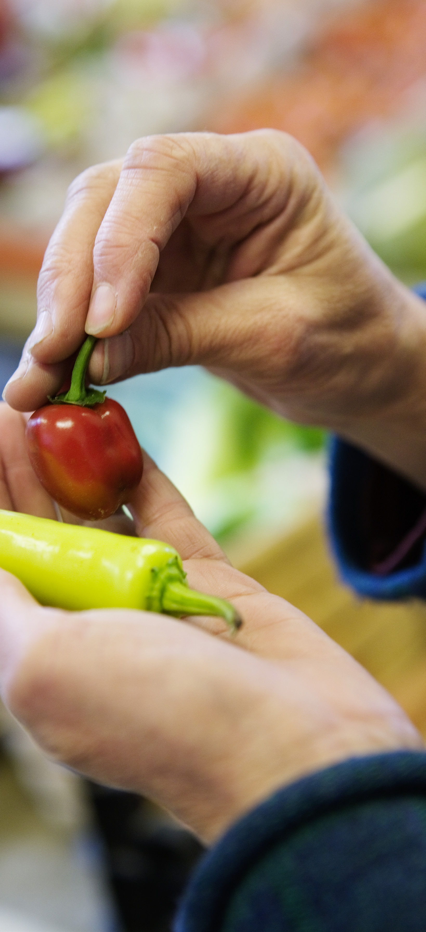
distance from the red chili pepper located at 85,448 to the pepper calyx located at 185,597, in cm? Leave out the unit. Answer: 7
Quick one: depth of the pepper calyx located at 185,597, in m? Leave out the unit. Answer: 0.32
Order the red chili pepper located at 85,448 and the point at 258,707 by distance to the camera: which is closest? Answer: point at 258,707
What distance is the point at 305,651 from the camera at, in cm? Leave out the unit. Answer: 32
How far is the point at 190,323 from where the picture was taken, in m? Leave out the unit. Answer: 0.40
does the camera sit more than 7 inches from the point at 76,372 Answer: yes
